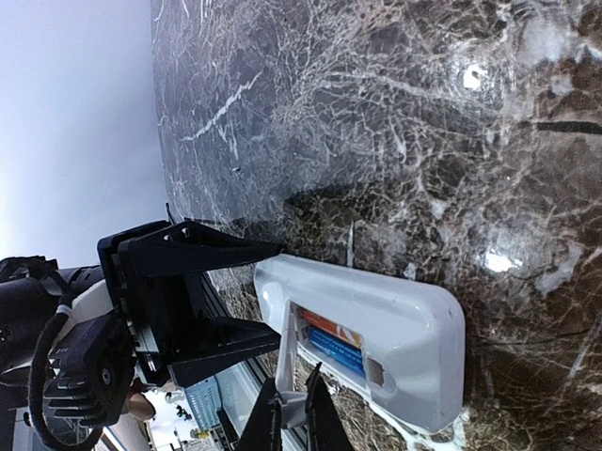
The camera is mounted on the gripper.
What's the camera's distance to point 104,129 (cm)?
It's about 58.3 centimetres away.
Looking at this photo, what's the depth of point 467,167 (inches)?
Maybe 2.8 inches.
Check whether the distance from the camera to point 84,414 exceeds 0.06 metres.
Yes.
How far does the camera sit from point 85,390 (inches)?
Looks like 3.6 inches.
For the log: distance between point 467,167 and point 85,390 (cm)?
Roughly 14.2 centimetres in a straight line.
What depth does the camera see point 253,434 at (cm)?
6.2 centimetres.
